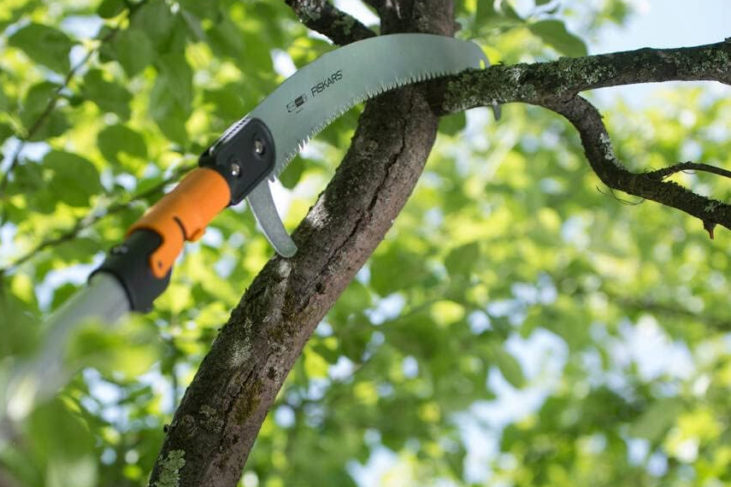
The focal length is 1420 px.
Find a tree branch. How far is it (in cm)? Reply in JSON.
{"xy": [632, 179], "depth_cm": 170.7}
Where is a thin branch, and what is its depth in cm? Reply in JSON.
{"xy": [587, 118], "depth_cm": 175.2}
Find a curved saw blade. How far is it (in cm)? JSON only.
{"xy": [341, 93], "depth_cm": 173.2}
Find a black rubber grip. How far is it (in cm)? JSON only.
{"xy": [136, 269], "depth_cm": 139.2}
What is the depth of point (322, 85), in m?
1.717
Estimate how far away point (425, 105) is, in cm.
181.0
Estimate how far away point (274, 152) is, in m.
1.660
